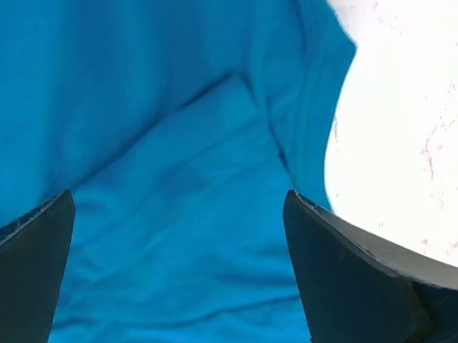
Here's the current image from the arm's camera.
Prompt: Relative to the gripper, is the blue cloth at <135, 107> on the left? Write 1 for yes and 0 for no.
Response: 1

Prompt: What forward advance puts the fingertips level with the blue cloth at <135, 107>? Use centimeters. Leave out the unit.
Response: 7.0

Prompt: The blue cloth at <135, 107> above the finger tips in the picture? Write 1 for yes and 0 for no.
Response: 1

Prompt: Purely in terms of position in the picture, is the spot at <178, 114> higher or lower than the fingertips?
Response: higher

